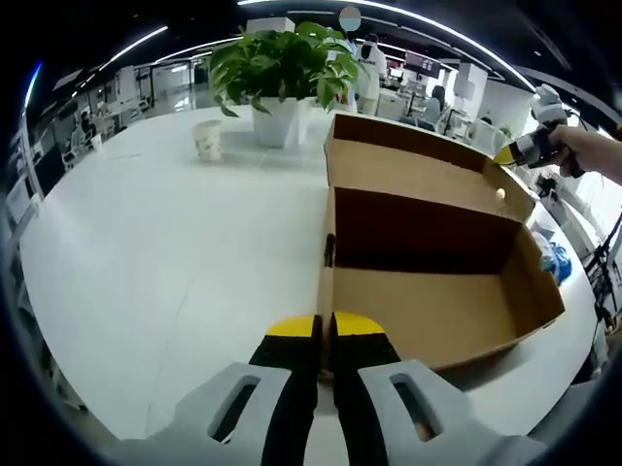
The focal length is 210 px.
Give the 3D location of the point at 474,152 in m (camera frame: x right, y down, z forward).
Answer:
(0.281, -0.131, 0.278)

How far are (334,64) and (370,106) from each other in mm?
2404

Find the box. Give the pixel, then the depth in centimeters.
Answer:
[437, 302], 19.8 centimeters

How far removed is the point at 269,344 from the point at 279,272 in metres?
0.148

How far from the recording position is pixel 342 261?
0.230 m

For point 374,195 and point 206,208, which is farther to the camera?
point 206,208

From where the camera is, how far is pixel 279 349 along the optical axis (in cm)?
7.1

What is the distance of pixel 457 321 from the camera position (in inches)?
7.05

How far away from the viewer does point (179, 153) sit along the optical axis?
0.431 metres

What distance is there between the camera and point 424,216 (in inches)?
7.64

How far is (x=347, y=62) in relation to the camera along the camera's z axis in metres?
0.376

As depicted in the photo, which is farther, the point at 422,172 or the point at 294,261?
the point at 422,172

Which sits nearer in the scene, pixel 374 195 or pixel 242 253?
pixel 374 195

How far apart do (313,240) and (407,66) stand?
350.0 cm

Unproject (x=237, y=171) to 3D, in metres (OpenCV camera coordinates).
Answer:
(-0.161, -0.105, 0.372)

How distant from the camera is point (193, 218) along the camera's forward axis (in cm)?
26.6

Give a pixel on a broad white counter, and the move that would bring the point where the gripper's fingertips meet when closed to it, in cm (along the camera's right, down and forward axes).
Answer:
[165,243], offset (-21.0, -2.5, 10.1)

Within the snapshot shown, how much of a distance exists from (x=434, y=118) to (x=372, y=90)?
3.351 feet

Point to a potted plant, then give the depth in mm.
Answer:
(283,68), 310 mm

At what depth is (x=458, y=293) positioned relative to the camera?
0.206 meters

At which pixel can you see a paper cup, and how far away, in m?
[207, 140], 0.360 m
